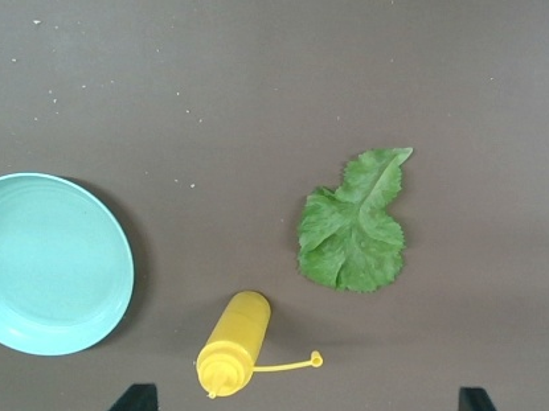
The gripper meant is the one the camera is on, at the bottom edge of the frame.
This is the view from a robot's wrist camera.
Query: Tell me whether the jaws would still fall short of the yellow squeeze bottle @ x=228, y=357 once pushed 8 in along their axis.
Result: yes
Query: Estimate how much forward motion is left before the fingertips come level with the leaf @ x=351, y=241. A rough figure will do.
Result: Roughly 38 cm ahead of the tips.
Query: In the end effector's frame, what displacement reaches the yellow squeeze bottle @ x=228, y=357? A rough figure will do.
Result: Move the gripper 8 cm left, 9 cm down and 25 cm forward.
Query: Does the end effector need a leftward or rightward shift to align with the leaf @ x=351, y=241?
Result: That's right.
